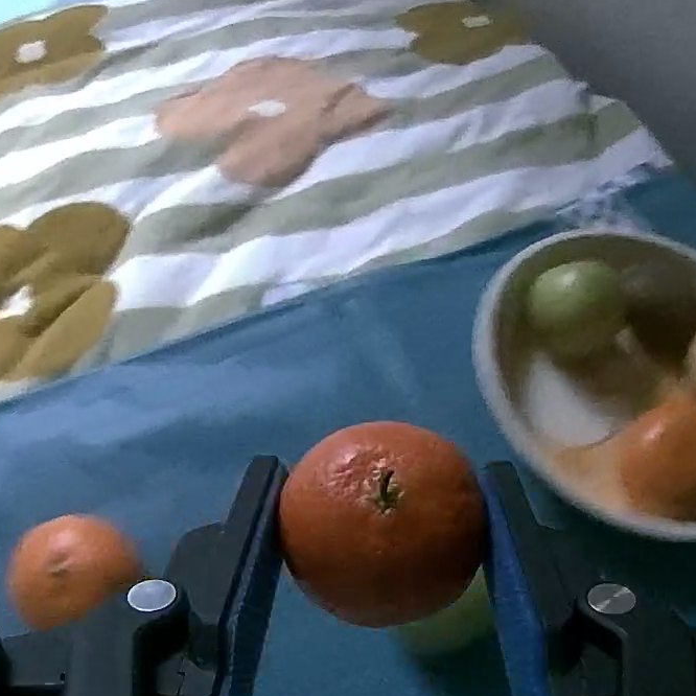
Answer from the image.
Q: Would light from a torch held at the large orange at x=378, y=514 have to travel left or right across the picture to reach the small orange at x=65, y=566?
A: Left
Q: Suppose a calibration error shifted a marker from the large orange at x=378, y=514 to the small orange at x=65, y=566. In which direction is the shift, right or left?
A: Left
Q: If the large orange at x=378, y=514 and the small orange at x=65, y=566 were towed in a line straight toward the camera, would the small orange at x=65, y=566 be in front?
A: No
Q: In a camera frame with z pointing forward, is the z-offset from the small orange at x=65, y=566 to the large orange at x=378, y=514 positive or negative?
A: Negative
